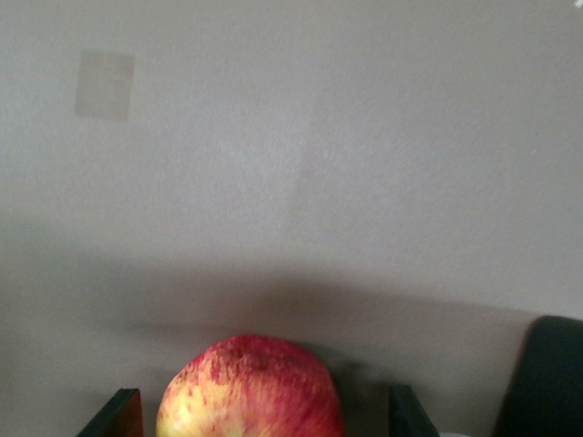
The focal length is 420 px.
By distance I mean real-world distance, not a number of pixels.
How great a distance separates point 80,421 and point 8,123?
13.6cm

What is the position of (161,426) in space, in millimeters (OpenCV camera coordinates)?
(-43, 69, 137)

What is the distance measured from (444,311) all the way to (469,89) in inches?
3.99

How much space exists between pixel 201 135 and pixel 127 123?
33 millimetres

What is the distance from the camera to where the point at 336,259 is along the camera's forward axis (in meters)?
0.187

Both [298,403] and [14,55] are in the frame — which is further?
[14,55]

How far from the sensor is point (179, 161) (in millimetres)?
187

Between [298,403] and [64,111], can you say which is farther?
[64,111]

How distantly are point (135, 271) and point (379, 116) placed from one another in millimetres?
129

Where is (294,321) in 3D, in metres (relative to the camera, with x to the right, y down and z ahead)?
(0.001, 0.046, 0.186)

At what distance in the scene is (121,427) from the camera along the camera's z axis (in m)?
0.130

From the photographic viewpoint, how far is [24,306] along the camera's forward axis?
0.184 m

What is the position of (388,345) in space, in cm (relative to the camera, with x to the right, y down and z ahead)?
(4.4, 5.7, 18.6)

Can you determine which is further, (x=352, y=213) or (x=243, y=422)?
(x=352, y=213)

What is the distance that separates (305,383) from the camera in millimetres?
139

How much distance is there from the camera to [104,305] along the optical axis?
0.185 metres

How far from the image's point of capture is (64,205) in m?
0.186

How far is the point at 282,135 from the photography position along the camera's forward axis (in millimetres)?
189

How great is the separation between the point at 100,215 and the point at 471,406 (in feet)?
0.616

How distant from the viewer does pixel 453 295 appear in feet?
0.617

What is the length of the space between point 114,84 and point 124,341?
11.4 centimetres
